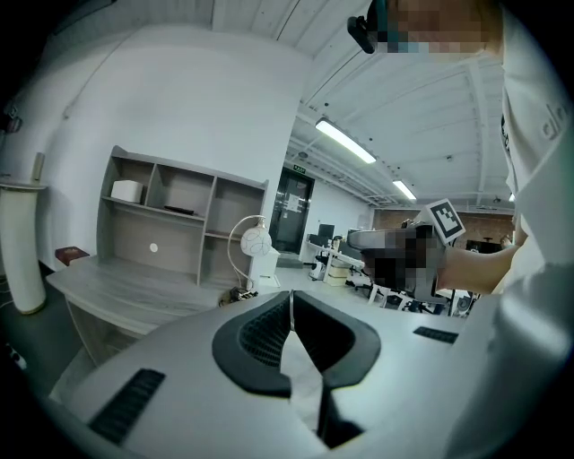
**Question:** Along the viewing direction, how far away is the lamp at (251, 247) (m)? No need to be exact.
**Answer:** The lamp at (251, 247) has a depth from the camera of 0.5 m.

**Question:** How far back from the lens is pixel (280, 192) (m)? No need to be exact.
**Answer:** The depth at pixel (280, 192) is 3.6 m.

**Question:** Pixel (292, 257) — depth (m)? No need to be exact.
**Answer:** Along the camera's viewing axis, pixel (292, 257) is 3.7 m out.

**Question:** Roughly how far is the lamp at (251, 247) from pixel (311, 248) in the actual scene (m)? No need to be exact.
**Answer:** Measured in 3D, the distance from the lamp at (251, 247) to pixel (311, 248) is 3.6 m.

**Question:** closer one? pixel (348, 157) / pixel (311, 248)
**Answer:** When pixel (348, 157) and pixel (311, 248) are compared by distance to the camera, the closer is pixel (348, 157).

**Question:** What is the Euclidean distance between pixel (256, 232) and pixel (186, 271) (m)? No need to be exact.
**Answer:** As the crow flies, pixel (256, 232) to pixel (186, 271) is 0.5 m.

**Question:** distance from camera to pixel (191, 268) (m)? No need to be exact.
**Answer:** The camera is separated from pixel (191, 268) by 0.7 m.

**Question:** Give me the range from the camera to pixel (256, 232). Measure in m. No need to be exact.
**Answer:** The distance from the camera to pixel (256, 232) is 0.6 m.

